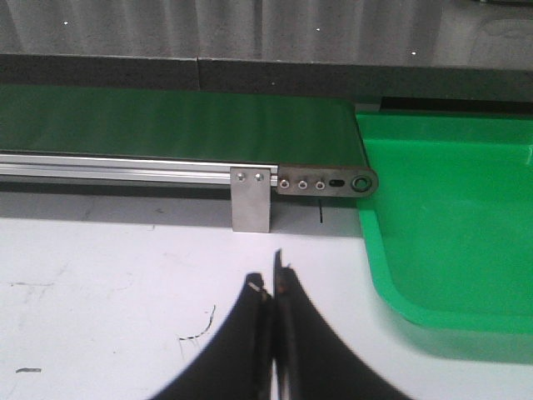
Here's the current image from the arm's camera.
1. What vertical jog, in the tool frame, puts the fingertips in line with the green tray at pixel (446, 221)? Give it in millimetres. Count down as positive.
90
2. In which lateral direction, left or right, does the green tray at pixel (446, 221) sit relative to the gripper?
right
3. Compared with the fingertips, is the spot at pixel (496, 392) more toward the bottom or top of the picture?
bottom
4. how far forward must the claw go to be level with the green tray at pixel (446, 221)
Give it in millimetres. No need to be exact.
252
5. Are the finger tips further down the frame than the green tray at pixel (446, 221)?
yes
